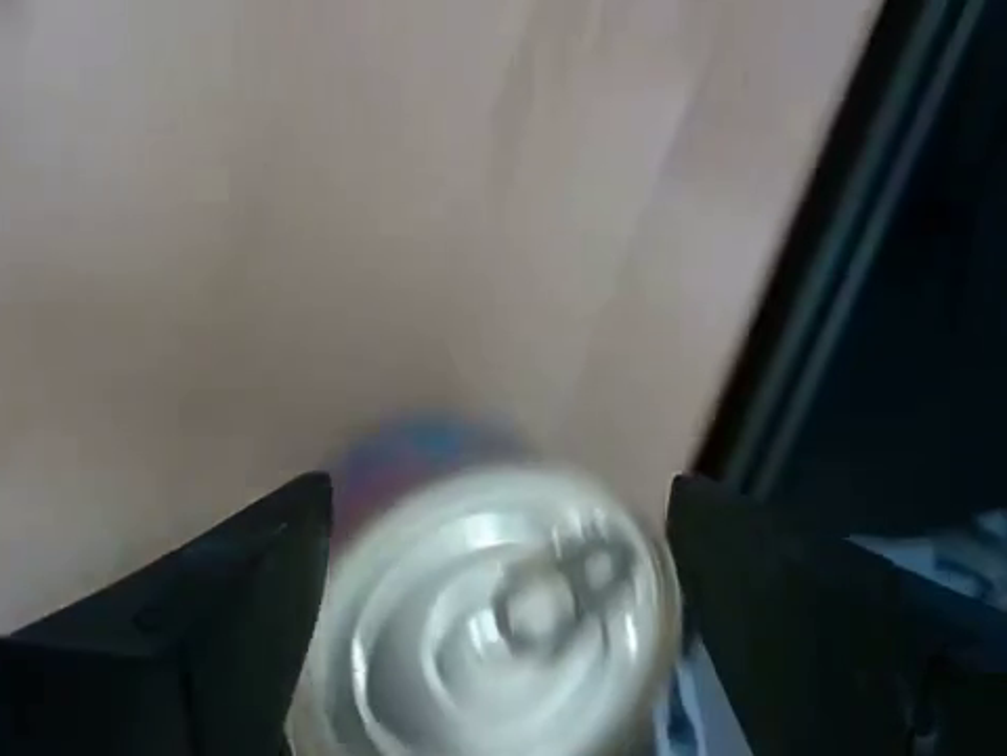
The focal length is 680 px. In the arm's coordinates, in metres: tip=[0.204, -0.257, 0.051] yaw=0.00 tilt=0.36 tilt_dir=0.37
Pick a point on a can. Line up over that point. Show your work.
Can: at (494, 643)
Where the gripper would land: (380, 414)
Offset right in the image ~ 0.015 m
Offset up in the image ~ -0.043 m
Image right, in the arm's axes = (cos(yaw), sin(yaw)) = (cos(0.00), sin(0.00)) = (1.000, 0.000)
Image up, in the arm's axes = (-sin(yaw), cos(yaw)) = (0.000, 1.000)
Move = offset right * image right + offset up * image up = 0.015 * (1.000, 0.000) + (-0.043) * (0.000, 1.000) = (0.015, -0.043) m
Target = tip + move = (0.204, -0.257) + (0.015, -0.043) = (0.219, -0.300) m
Length of the move = sqrt(0.015**2 + (-0.043)**2) = 0.046 m
Already lined up (within 0.02 m)? 0.046 >= 0.02, so no
